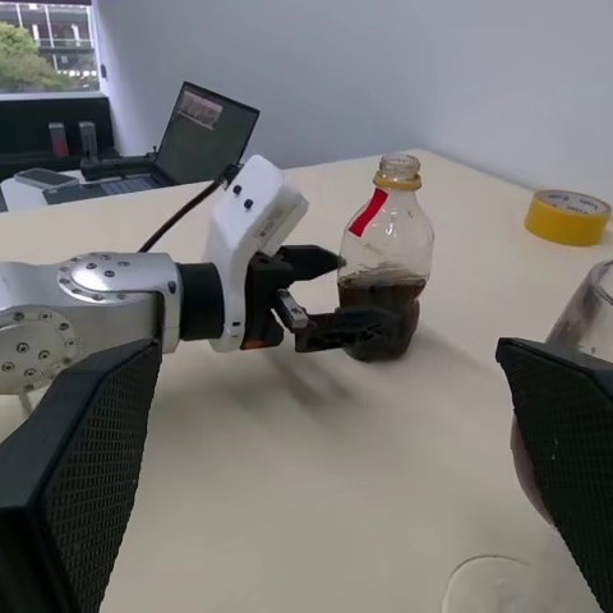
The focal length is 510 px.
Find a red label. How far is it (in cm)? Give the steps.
Location: (356, 229)
Opposite edges: (354, 233), (384, 190)
Size in pixels = sqrt((384 - 354)^2 + (233 - 190)^2) = 52 px
Physical size ≈ 3.4 cm
Distance = focal length * physical size / size in pixels = 510 * 3.4 / 52 = 33.3 cm
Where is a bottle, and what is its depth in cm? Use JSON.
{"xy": [388, 239], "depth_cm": 33.6}
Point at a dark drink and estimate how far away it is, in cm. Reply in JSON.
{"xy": [393, 294], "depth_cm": 35.1}
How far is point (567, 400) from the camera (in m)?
0.080
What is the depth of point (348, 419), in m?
0.344
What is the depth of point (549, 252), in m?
0.575
